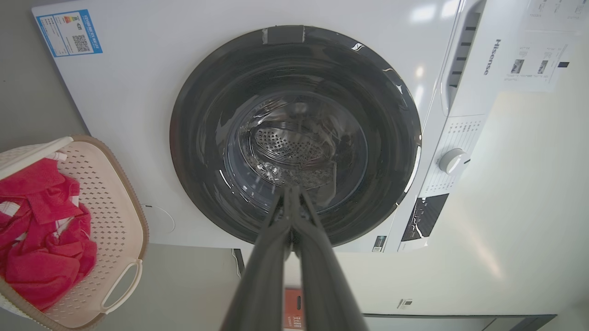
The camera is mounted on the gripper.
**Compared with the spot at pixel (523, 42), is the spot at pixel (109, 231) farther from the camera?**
yes

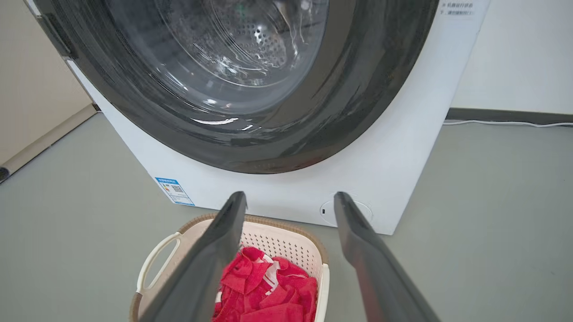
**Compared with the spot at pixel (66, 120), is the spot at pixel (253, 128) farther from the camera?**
no

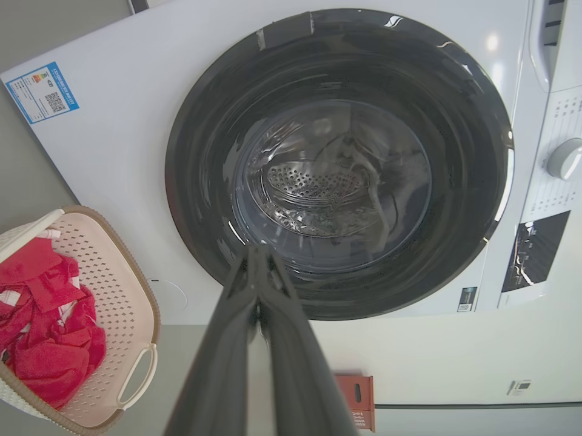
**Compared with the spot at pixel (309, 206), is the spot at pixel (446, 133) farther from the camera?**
no

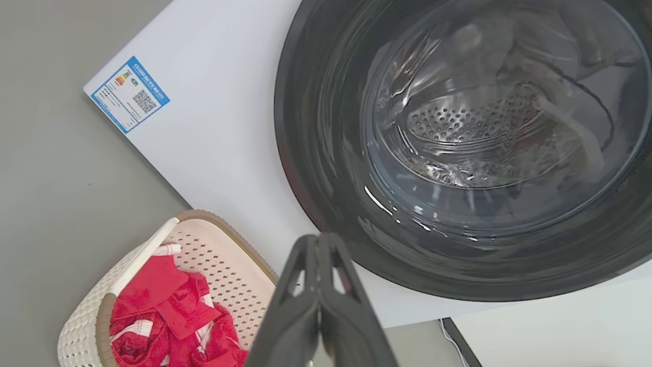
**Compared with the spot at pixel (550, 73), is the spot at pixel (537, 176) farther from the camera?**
yes

